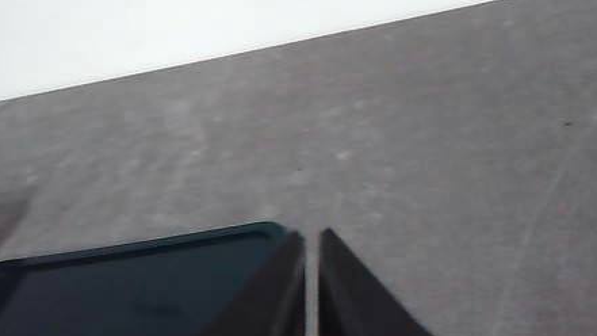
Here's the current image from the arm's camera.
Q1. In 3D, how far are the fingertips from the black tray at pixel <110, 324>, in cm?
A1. 34.3 cm.

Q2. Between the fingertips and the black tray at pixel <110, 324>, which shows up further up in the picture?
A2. The fingertips.

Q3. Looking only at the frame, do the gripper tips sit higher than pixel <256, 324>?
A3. Yes.

